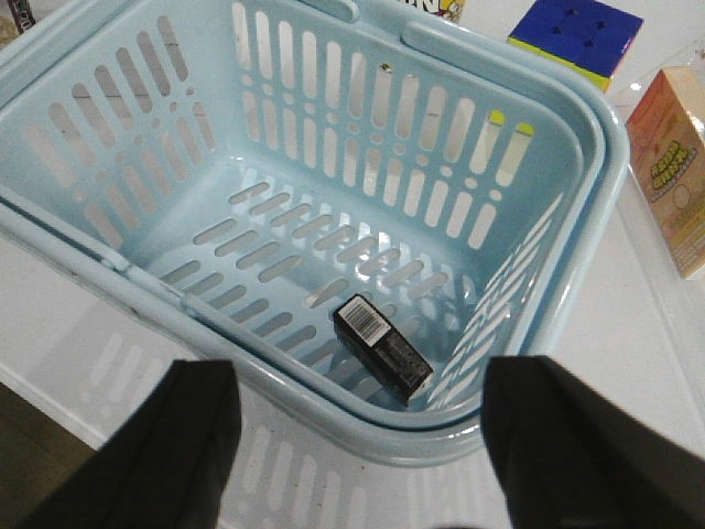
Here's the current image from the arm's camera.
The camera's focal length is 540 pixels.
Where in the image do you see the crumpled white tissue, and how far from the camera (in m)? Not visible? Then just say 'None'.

None

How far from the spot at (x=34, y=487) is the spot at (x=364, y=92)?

Roughly 1.129 meters.

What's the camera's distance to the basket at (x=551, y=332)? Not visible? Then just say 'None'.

Roughly 0.222 meters.

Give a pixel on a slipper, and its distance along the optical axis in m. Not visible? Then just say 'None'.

None

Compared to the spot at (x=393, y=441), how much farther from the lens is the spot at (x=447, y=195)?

Roughly 0.199 meters.

